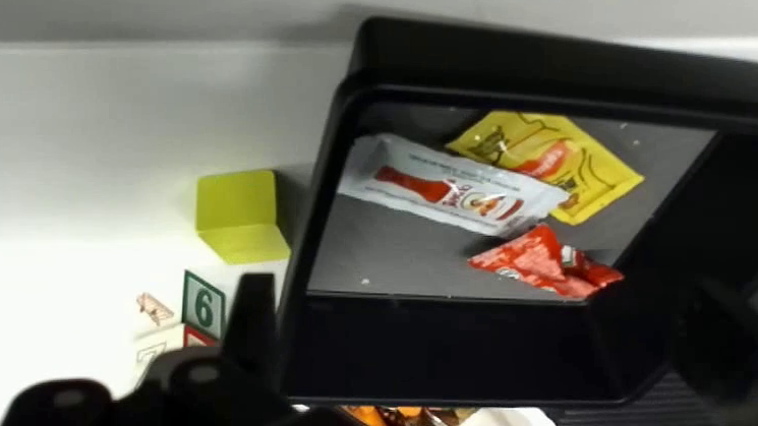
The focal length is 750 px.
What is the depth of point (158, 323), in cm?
36.1
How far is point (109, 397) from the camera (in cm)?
10.9
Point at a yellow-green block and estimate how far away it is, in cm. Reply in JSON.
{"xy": [238, 209], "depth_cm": 28.1}
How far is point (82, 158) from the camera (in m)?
0.272
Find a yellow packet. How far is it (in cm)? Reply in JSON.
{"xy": [593, 173], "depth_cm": 26.4}
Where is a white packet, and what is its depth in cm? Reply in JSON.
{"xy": [435, 185], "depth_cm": 25.5}
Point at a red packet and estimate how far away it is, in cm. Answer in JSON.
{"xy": [537, 258], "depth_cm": 29.6}
